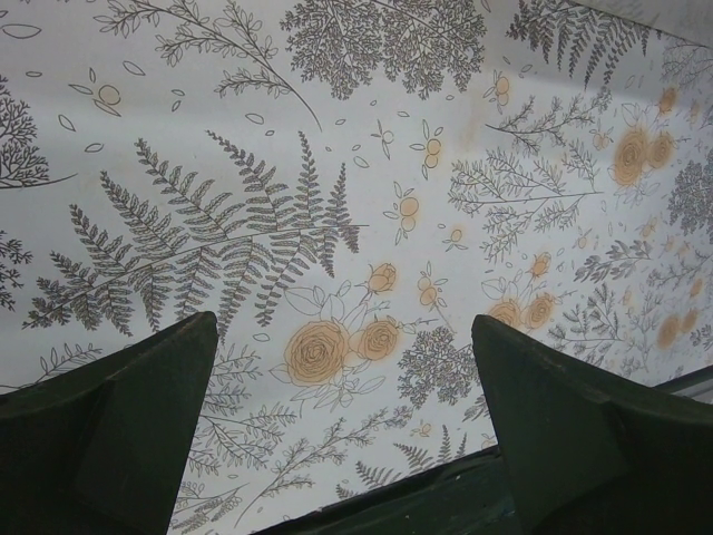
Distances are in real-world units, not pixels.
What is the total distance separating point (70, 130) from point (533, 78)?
10.01 inches

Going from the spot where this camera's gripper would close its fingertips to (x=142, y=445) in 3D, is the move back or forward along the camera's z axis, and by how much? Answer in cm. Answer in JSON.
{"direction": "back", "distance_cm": 5.2}

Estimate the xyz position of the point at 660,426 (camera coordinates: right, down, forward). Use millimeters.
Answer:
(44, 22, 61)

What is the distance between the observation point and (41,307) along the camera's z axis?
0.18 m

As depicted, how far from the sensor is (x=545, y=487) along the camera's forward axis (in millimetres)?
96

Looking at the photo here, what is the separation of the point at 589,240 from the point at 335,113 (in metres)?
0.24

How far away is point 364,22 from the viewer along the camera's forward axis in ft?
0.69

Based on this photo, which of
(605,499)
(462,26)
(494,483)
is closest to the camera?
(605,499)

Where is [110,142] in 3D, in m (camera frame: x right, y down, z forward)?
(-0.095, -0.052, 0.174)

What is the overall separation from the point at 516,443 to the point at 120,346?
17.0 cm

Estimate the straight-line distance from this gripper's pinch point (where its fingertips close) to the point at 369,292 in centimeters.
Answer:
10.7

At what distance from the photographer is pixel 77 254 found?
0.588 ft

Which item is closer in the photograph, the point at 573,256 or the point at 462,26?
the point at 462,26

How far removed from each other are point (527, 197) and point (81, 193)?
261 mm

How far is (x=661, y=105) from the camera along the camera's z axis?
341 mm

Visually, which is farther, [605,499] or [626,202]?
[626,202]

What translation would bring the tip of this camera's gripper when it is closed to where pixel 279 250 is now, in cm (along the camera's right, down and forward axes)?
(-3.3, -2.9, 7.2)

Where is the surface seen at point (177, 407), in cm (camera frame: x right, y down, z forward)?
(-4.6, 3.6, 11.7)

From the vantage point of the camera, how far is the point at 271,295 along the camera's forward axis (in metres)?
0.23

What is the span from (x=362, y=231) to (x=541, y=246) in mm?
154

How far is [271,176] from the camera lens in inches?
8.23

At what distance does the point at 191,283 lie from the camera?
205 millimetres

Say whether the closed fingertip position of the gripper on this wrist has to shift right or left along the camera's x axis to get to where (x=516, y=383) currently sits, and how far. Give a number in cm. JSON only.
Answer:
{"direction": "right", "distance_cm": 4.5}

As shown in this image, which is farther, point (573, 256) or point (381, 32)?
point (573, 256)

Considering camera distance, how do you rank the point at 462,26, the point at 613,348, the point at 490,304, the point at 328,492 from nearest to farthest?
the point at 462,26 → the point at 328,492 → the point at 490,304 → the point at 613,348

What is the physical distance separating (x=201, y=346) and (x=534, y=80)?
0.838 ft

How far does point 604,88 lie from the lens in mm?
304
